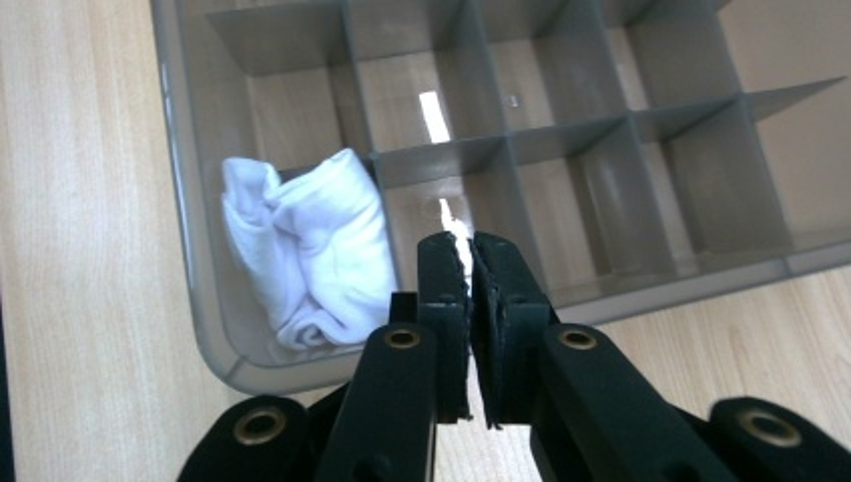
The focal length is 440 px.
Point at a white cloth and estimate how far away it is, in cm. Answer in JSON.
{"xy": [306, 258], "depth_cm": 18.1}
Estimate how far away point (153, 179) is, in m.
0.225
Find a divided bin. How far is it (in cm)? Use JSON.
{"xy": [189, 201], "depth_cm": 14.5}
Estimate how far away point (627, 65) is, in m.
0.262
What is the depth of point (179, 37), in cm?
15.5
